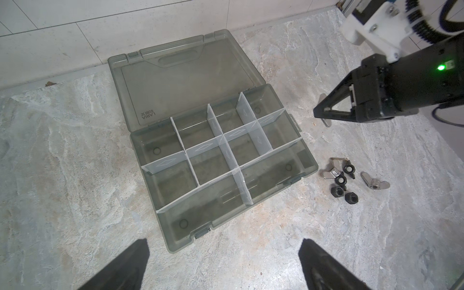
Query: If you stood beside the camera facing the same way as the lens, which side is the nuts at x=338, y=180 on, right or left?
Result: right
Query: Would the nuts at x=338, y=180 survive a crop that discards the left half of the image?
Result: yes
